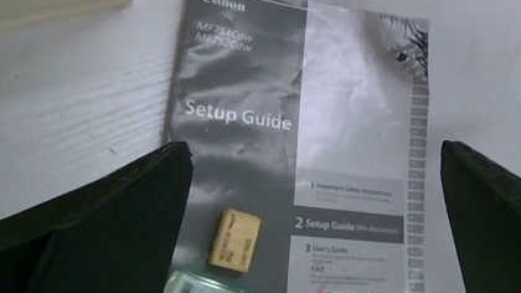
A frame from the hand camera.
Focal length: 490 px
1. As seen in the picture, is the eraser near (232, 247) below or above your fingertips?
Below
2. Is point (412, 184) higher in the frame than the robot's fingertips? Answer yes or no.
No
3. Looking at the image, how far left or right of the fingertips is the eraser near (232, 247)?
Left by 5.1 cm
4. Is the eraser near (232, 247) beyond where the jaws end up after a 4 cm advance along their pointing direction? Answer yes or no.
No
